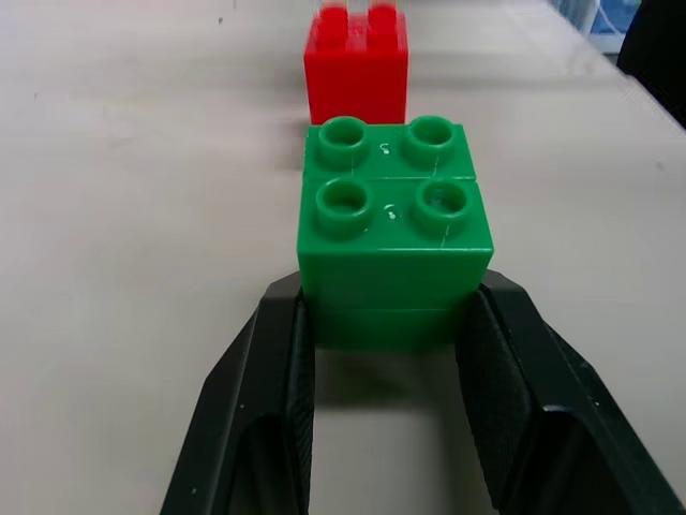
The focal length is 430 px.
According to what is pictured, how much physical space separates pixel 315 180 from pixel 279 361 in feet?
0.119

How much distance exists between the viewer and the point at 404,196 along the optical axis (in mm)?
80

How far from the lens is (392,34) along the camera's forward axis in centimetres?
12.1

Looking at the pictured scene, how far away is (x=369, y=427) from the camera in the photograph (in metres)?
0.082

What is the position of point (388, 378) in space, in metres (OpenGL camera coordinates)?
(0.009, -0.025, -0.086)

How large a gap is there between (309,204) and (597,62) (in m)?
0.173

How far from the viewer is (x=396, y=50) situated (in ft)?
0.393

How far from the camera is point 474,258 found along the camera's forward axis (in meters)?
0.073

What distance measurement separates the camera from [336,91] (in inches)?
5.04

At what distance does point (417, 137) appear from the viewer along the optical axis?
8.9 centimetres

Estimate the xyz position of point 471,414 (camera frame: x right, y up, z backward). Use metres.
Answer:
(0.024, -0.030, -0.081)

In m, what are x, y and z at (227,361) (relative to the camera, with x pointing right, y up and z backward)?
(-0.020, -0.018, -0.072)

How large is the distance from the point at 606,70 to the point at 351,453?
18.9cm

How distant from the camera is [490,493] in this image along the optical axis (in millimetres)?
73

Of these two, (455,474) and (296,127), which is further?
(296,127)

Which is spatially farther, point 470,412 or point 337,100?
point 337,100

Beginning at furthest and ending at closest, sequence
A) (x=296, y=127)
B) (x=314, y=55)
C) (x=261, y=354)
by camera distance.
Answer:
(x=296, y=127)
(x=314, y=55)
(x=261, y=354)

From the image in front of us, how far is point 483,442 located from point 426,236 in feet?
0.131

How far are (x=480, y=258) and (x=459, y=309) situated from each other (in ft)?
0.051

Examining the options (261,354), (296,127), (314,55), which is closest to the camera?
(261,354)

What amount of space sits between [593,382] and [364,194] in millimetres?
47

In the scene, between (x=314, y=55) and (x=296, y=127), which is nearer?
(x=314, y=55)

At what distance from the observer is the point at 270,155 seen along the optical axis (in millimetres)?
144
